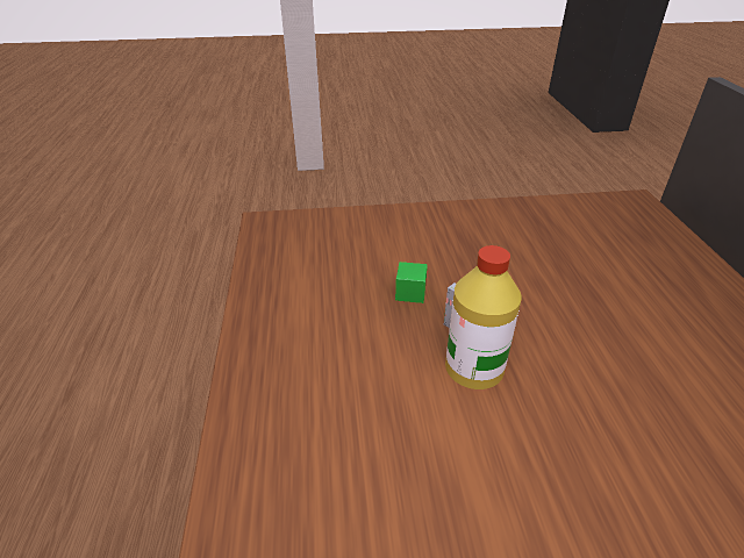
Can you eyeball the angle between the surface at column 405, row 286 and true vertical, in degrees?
0
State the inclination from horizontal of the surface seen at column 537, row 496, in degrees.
0
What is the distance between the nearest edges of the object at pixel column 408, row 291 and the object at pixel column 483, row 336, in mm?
87
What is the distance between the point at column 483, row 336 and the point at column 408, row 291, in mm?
171
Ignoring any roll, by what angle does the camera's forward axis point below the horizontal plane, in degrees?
38
